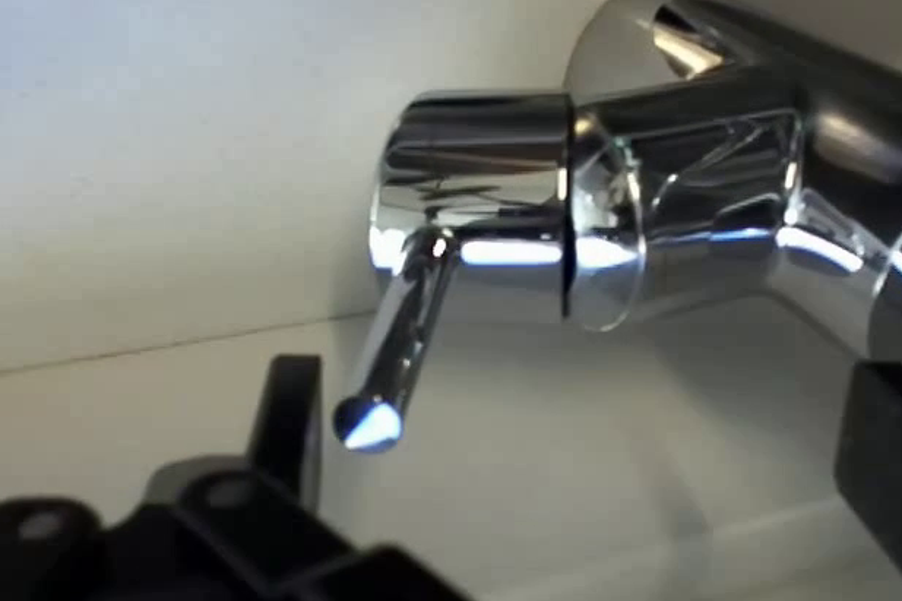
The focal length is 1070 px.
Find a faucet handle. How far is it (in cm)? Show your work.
Position in the image: (468, 217)
Opposite edges: (370, 256), (565, 292)
Size in the image = √((565 − 370)² + (292 − 256)²) = 198 px
True size ≈ 3.7 cm
Depth = focal length × true size / size in the image = 1070 × 3.7 / 198 = 20.0 cm
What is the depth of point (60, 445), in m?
0.23
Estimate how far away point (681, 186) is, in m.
0.20
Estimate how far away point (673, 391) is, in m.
0.27
